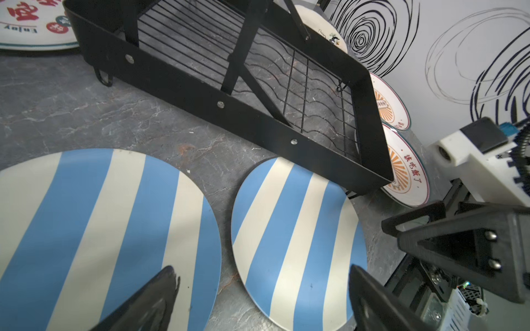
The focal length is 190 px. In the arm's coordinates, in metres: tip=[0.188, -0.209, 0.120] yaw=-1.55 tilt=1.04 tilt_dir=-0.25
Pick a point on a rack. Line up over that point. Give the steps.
Rack: pixel (310, 116)
Where the gripper would land: (214, 277)
Gap right in the image ≈ 0.136 m
Gap up in the image ≈ 0.233 m
Image right, in the arm's axes = (cos(yaw), sin(yaw)) = (cos(-1.55), sin(-1.55)) = (0.021, -1.000)
Image up, in the arm's axes = (-sin(yaw), cos(yaw)) = (1.000, 0.021)
Move = gap right × image right + gap up × image up = 0.136 × (0.021, -1.000) + 0.233 × (1.000, 0.021) = (0.236, -0.131) m
Goal = tip + move = (0.188, -0.209) + (0.236, -0.131) = (0.424, -0.340) m
Length of the move = √(0.236² + (-0.131)²) = 0.270 m
Lined up already (within 0.02 m)? 0.270 ≥ 0.02, so no
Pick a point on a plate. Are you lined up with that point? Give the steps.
Plate: pixel (299, 237)
Where the gripper would land: (214, 277)
Gap right in the image ≈ 0.107 m
Gap up in the image ≈ 0.044 m
Image right, in the arm's axes = (cos(yaw), sin(yaw)) = (cos(-1.55), sin(-1.55)) = (0.021, -1.000)
Image up, in the arm's axes = (-sin(yaw), cos(yaw)) = (1.000, 0.021)
Move = gap right × image right + gap up × image up = 0.107 × (0.021, -1.000) + 0.044 × (1.000, 0.021) = (0.046, -0.106) m
Goal = tip + move = (0.188, -0.209) + (0.046, -0.106) = (0.234, -0.315) m
Length of the move = √(0.046² + (-0.106)²) = 0.116 m
Lined up (within 0.02 m)? 0.116 ≥ 0.02, so no
